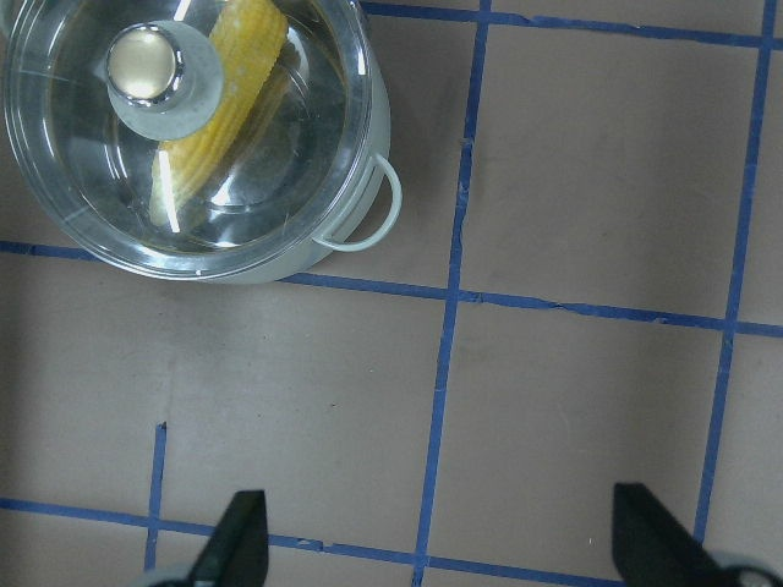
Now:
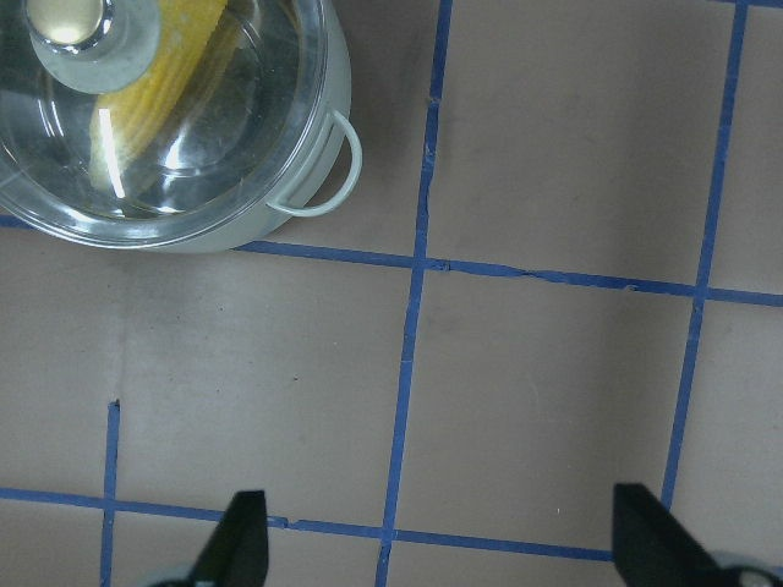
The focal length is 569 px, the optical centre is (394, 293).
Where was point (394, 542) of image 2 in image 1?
[426, 568]
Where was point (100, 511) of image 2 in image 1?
[145, 530]
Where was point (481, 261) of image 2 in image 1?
[512, 293]
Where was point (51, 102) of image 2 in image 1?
[117, 147]
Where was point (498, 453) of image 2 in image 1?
[529, 482]
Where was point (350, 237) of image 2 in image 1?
[387, 270]
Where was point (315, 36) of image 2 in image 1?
[360, 87]
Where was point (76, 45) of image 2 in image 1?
[149, 99]
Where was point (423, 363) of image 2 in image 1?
[456, 392]
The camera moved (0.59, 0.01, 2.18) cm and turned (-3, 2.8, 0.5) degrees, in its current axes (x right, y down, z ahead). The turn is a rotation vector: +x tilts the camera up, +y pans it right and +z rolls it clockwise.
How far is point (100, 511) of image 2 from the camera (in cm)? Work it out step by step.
Same point in image 1: (145, 530)
Lens distortion: small
With the camera's turn undone = (145, 530) rotated by (3, -2.8, -0.5) degrees = (119, 503)
Parallax in x = 119 - 100 = 19 px
Pixels from centre = 119 - 394 = -275 px
Depth = (focal length * move right - pixels from centre * move ahead) / parallax = (569 * 0.59 - (-275) * 2.18) / 19 = (335.71 - (-599.5)) / 19 = 935.21 / 19 = 49.2 cm
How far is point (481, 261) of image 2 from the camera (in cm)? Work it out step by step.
Same point in image 1: (512, 293)
Lens distortion: small
With the camera's turn undone = (512, 293) rotated by (3, -2.8, -0.5) degrees = (483, 262)
Parallax in x = 483 - 481 = 2 px, too small to triangulate
Depth ~ 47.6 cm
